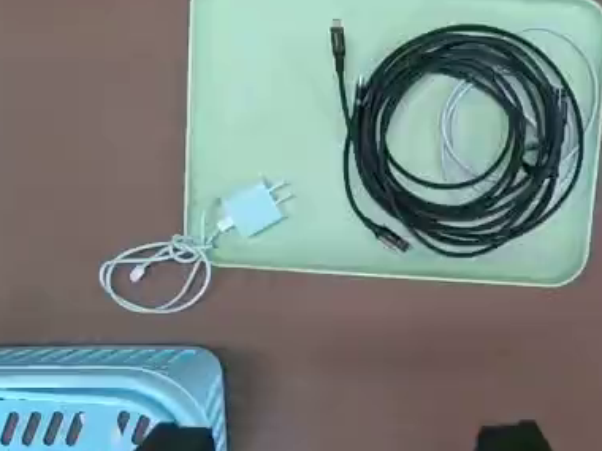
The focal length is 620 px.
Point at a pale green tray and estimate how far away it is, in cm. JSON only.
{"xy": [265, 121], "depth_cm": 56.3}
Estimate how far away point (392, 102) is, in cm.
55.2
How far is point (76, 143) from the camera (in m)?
0.564
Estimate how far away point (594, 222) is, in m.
0.578
